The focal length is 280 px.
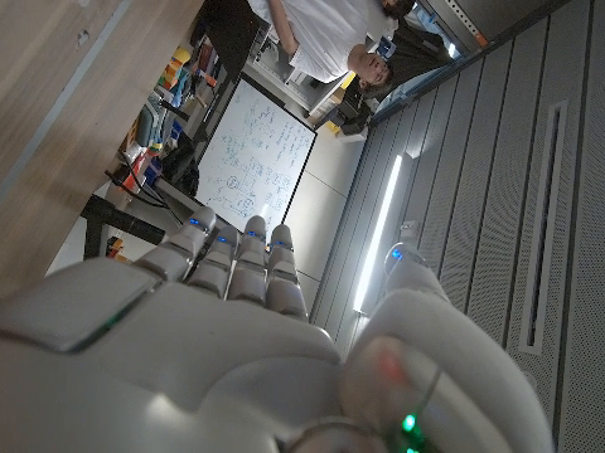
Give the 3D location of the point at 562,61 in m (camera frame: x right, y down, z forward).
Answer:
(1.483, -0.871, 1.609)

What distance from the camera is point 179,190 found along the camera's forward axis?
0.656 meters

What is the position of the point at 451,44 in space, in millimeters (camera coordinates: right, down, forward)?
(1183, -1331, 2241)

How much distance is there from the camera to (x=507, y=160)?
1.638 meters

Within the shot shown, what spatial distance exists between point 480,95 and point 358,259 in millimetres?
1451

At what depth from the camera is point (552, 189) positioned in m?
1.368

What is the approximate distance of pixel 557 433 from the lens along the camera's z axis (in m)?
0.998

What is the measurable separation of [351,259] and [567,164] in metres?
1.536

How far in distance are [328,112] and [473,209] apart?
1.469 m

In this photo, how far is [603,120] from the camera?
4.313 feet

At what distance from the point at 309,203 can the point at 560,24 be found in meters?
2.068

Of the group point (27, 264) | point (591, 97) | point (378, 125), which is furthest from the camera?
point (378, 125)

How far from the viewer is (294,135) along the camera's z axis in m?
2.449

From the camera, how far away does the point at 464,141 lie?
1.977m

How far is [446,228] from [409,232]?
0.293 metres

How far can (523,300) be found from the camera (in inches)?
49.82

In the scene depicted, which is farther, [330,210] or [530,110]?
[330,210]

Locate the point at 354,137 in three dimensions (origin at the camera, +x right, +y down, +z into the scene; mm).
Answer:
(548, -857, 2942)

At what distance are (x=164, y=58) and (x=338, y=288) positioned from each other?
2.179 metres

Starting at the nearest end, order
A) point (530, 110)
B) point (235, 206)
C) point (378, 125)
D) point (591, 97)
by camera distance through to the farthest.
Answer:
point (591, 97) < point (530, 110) < point (235, 206) < point (378, 125)

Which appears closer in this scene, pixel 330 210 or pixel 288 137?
pixel 288 137

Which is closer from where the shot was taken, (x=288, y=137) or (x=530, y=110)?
(x=530, y=110)

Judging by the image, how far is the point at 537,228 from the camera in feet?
4.408
